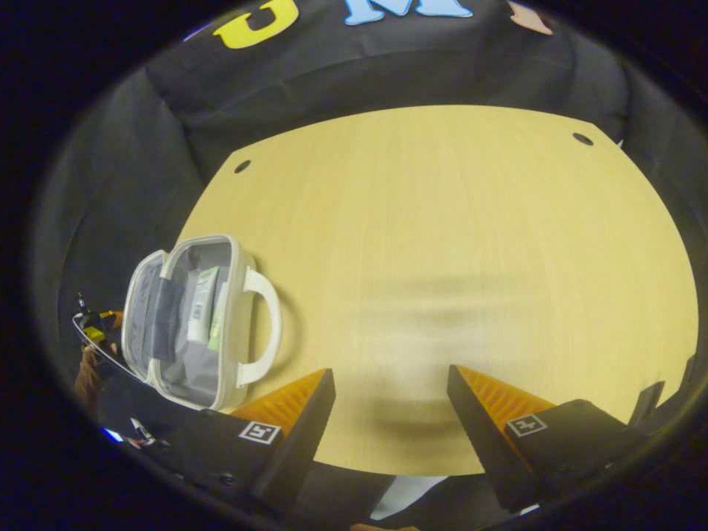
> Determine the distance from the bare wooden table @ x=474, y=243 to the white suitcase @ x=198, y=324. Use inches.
16.4
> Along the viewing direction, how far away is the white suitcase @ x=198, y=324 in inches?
12.0
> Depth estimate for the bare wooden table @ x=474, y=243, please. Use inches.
9.8
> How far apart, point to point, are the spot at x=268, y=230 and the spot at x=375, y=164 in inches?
8.5
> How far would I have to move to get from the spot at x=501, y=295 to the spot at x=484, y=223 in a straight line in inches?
4.2
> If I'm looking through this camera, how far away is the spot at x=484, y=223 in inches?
10.1
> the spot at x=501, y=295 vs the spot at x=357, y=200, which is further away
spot at x=357, y=200
